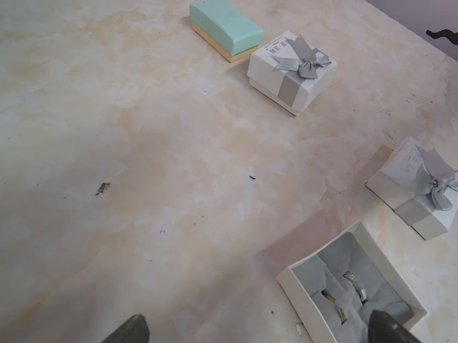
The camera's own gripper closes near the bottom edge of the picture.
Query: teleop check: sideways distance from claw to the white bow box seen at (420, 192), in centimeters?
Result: 15.1 cm right
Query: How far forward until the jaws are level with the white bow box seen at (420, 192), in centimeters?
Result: roughly 13.0 cm
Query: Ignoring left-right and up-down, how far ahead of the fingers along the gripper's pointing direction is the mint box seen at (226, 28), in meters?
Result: roughly 0.261 m
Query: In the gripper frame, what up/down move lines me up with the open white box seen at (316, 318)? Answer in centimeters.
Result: 4.7 cm down
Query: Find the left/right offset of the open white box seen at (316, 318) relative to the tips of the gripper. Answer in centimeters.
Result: 4.0 cm right
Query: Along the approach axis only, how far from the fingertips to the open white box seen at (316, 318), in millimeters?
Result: roughly 40 mm
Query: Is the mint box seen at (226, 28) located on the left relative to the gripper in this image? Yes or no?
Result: yes
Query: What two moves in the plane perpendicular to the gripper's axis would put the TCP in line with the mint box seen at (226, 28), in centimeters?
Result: 3.4 cm left, then 13.0 cm up
